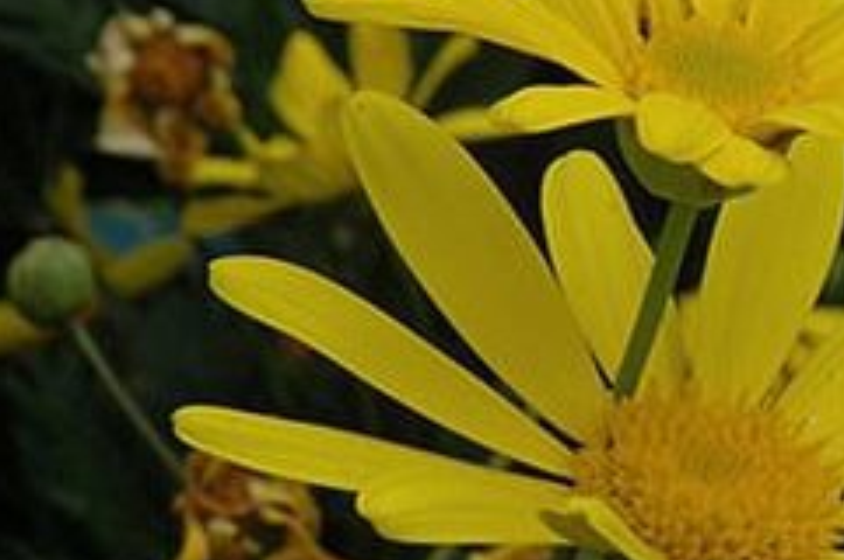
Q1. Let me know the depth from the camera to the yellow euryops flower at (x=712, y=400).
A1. 36.3 cm

